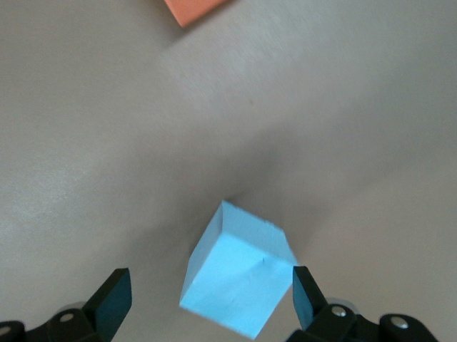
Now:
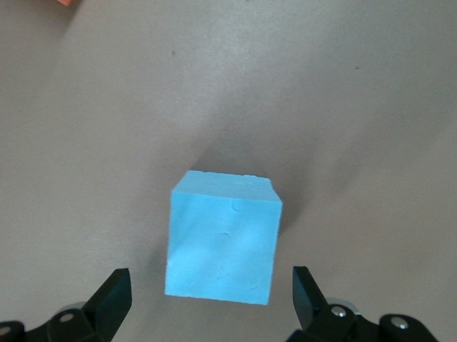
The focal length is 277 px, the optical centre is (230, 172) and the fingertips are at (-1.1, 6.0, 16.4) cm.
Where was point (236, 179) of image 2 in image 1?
[262, 226]
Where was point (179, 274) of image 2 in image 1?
[198, 293]
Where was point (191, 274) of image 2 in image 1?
[207, 296]
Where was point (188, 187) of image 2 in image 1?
[230, 228]
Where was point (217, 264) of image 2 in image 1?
[232, 294]
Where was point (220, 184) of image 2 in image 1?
[252, 229]
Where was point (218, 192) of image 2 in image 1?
[252, 240]
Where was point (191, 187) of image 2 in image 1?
[233, 228]
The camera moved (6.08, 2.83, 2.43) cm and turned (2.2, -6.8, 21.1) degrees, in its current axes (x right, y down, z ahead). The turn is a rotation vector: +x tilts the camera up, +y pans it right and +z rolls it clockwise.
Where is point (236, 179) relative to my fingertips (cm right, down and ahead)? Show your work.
Same point in image 1: (262, 226)
Lens distortion: small
With the camera's turn undone = (262, 226) rotated by (-2.2, 6.8, -21.1) degrees = (316, 217)
Shift in x = 316 - 236 = 80 px
Pixels from centre = 316 - 230 = 86 px
Depth = (focal length * move right - pixels from centre * move ahead) / shift = (277 * 6.08 - 86 * 2.43) / 80 = (1684.16 - 208.98) / 80 = 1475.18 / 80 = 18.4 cm
Right of the camera = (x - centre x) * depth / focal length = (236 - 230) * 18.4 / 277 = 0.4 cm
Down from the camera = (y - centre y) * depth / focal length = (179 - 172) * 18.4 / 277 = 0.5 cm
From the fingertips = (right, down, depth) - fingertips = (0.4, 0.5, 18.4) - (-1.1, 6.0, 16.4) = (1.5, -5.5, 2.0) cm
Between the fingers? no
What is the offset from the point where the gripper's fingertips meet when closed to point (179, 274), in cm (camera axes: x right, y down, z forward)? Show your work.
Same point in image 1: (198, 293)
Lens distortion: small
With the camera's turn undone = (198, 293) rotated by (-2.2, 6.8, -21.1) degrees = (279, 304)
Shift in x = 279 - 179 = 100 px
Pixels from centre = 279 - 230 = 49 px
Depth = (focal length * move right - pixels from centre * move ahead) / shift = (277 * 6.08 - 49 * 2.43) / 100 = (1684.16 - 119.07) / 100 = 1565.09 / 100 = 15.7 cm
Right of the camera = (x - centre x) * depth / focal length = (179 - 230) * 15.7 / 277 = -2.9 cm
Down from the camera = (y - centre y) * depth / focal length = (274 - 172) * 15.7 / 277 = 5.8 cm
From the fingertips = (right, down, depth) - fingertips = (-2.9, 5.8, 15.7) - (-1.1, 6.0, 16.4) = (-1.8, -0.2, -0.7) cm
Between the fingers? yes
